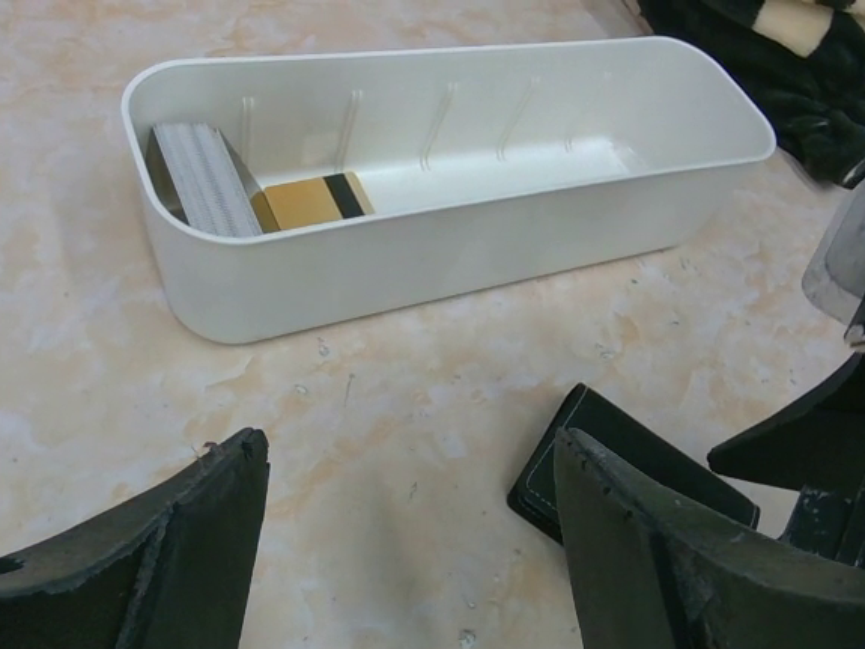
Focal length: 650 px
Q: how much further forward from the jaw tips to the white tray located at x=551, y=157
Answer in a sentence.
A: Along where the gripper points, the separation between its tips and the white tray located at x=551, y=157 is 297 mm.
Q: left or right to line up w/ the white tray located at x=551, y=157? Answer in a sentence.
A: Horizontally, the white tray located at x=551, y=157 is offset from the gripper to the right.
